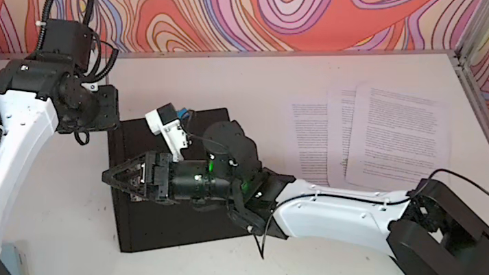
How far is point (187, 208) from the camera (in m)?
0.731
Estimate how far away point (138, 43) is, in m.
1.257
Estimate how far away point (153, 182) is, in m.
0.703
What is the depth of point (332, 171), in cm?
102.1
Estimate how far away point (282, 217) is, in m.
0.642
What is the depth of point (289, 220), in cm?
63.9
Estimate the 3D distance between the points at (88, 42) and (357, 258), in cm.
60.9
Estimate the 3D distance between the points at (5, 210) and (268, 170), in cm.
36.9
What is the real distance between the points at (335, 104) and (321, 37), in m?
0.200
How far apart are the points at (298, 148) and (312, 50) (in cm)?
32.4
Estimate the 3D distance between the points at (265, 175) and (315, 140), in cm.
38.5
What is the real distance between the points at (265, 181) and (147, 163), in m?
0.169
